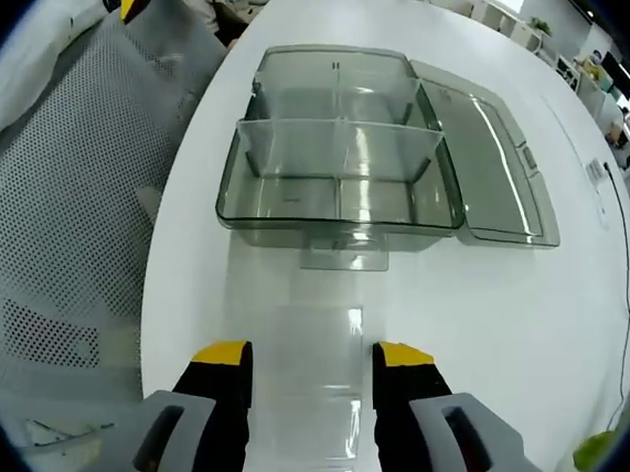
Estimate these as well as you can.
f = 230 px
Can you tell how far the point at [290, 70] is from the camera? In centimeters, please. The depth is 16.6 cm.
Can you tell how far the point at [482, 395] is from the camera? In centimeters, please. The depth is 10.2 cm.
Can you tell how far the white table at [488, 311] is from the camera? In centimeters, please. The depth is 12.3 cm.
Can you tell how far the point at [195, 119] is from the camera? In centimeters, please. The depth is 18.4 cm.
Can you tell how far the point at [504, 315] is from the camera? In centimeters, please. The depth is 12.0 cm.
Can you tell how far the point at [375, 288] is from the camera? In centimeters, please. The depth is 13.2 cm.
